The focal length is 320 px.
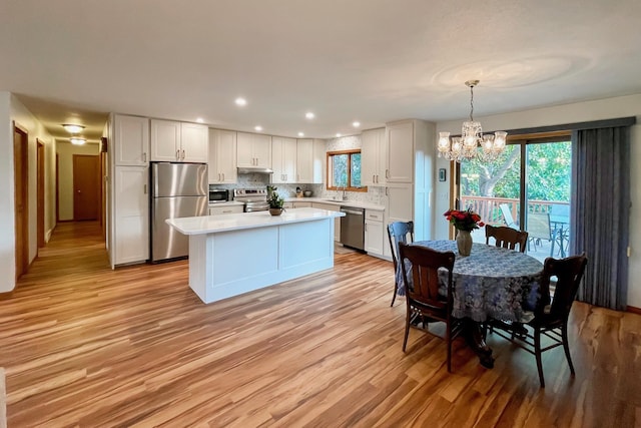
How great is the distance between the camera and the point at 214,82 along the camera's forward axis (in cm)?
310

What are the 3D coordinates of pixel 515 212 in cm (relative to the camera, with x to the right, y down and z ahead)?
(275, -1, 449)

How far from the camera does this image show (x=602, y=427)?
5.92 feet

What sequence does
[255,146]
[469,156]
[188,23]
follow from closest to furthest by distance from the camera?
[188,23] < [469,156] < [255,146]

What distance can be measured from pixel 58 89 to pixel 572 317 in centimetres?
596

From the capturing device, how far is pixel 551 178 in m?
4.16

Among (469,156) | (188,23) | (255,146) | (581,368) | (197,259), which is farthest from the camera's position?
(255,146)

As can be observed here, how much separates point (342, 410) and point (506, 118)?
4188 millimetres

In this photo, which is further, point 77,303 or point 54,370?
point 77,303

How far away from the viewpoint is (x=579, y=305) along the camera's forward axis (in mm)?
3660

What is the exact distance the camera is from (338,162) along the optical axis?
7.19 meters

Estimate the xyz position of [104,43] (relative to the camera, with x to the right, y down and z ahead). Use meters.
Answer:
(-1.52, -1.20, 2.24)

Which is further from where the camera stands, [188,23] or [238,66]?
[238,66]

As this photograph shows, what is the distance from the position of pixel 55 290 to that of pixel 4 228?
0.90m

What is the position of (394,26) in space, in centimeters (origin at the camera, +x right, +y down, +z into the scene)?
(46, -116, 196)

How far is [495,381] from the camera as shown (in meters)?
2.22

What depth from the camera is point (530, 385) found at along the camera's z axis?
218 centimetres

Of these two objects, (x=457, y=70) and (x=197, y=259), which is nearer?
(x=457, y=70)

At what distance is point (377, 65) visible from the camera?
2615 millimetres

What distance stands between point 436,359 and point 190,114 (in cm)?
441

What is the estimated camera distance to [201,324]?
9.91 ft

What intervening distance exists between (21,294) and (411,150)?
540cm

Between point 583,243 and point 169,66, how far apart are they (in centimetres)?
475
